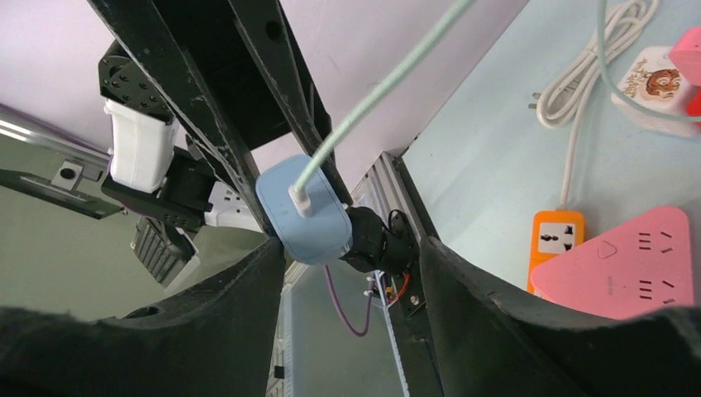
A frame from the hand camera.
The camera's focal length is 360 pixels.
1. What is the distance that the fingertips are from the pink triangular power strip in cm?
28.1 cm
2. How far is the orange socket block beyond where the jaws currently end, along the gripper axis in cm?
13.6 cm
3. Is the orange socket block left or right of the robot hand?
right
